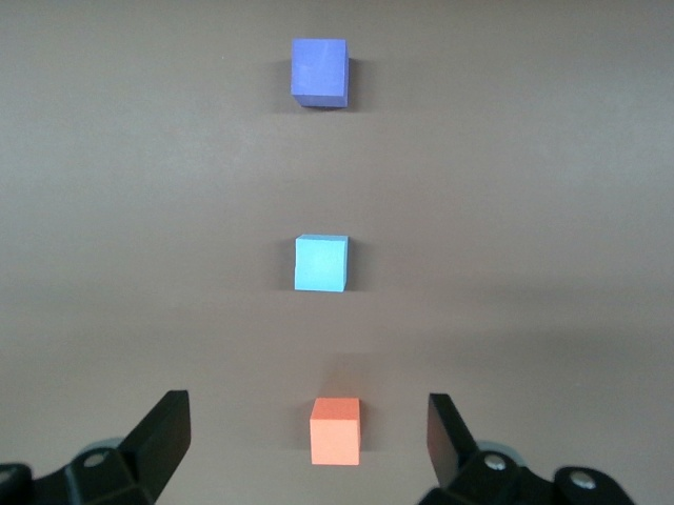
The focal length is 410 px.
- If you slide a card upward over the picture from the bottom, which of the orange block near 334,431 or the blue block near 321,262 disappears later?
= the blue block
- If this image were a map with north pointing down, which of the orange block near 334,431 or the blue block near 321,262 would lie further north?
= the orange block
